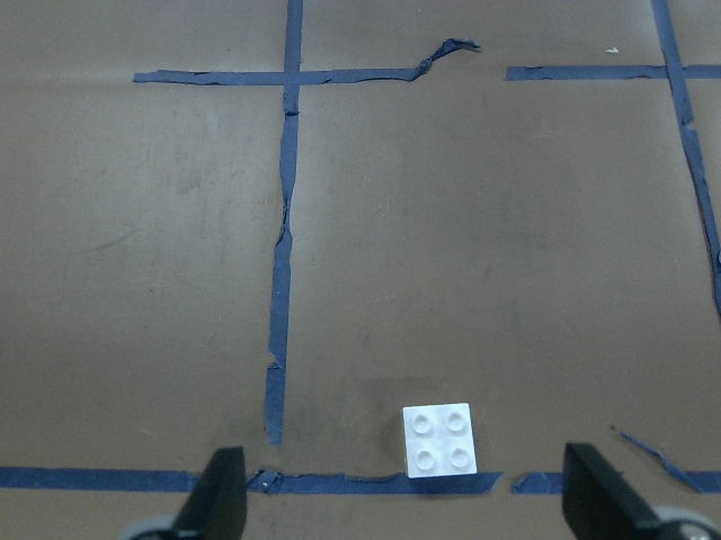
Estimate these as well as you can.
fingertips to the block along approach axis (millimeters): 83
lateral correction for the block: right
